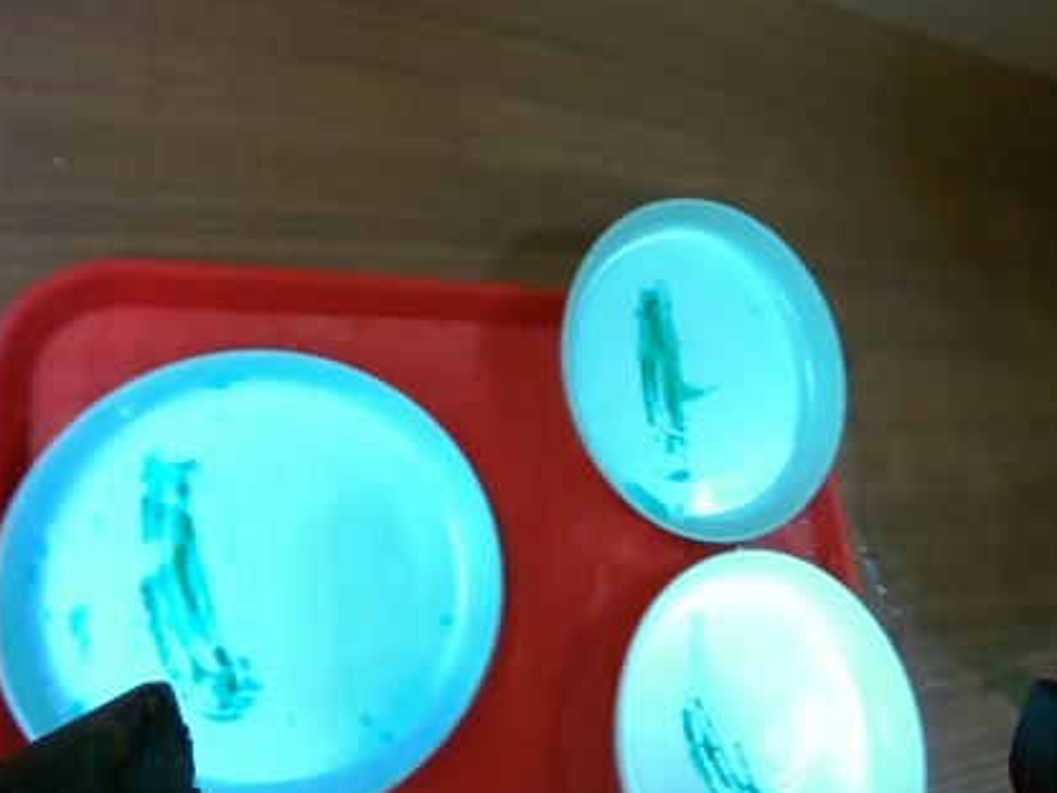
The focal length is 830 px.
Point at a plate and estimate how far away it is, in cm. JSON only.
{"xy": [250, 547], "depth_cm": 33.4}
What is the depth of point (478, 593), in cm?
36.8
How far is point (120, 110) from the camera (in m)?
0.356
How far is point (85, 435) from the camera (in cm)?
30.8
